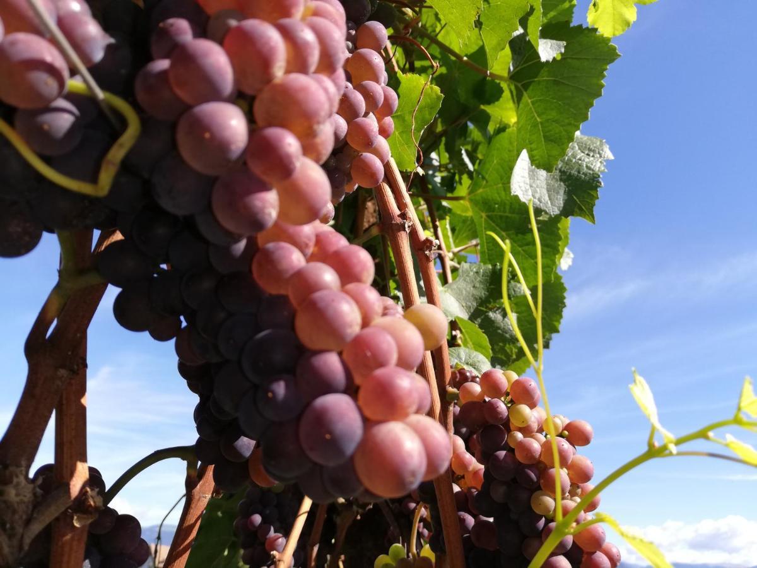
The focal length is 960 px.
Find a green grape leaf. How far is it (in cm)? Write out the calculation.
Location: (559, 91)
Opposite edges: (531, 162), (586, 29)
Apparent size = sqrt((586 - 531)^2 + (162 - 29)^2) = 144 px
Physical size ≈ 7.4 cm
Distance from the camera = focal length * physical size / apparent size = 960 * 7.4 / 144 = 49.3 cm
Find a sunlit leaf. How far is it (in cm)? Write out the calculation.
Location: (648, 405)
Opposite edges: (633, 370), (669, 443)
Apparent size = sqrt((669 - 633)^2 + (443 - 370)^2) = 81 px
Physical size ≈ 2.2 cm
Distance from the camera = focal length * physical size / apparent size = 960 * 2.2 / 81 = 26.1 cm
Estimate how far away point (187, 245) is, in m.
0.251
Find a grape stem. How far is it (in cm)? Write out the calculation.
Location: (147, 463)
Opposite edges: (103, 497), (192, 445)
Apparent size = sqrt((192 - 103)^2 + (497 - 445)^2) = 103 px
Physical size ≈ 3.3 cm
Distance from the camera = focal length * physical size / apparent size = 960 * 3.3 / 103 = 30.8 cm
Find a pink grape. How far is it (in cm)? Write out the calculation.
Location: (390, 459)
Opposite edges: (381, 421), (398, 496)
Apparent size = sqrt((398 - 381)^2 + (496 - 421)^2) = 77 px
Physical size ≈ 1.7 cm
Distance from the camera = focal length * physical size / apparent size = 960 * 1.7 / 77 = 21.2 cm
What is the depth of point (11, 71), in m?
0.216
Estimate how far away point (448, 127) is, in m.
0.590
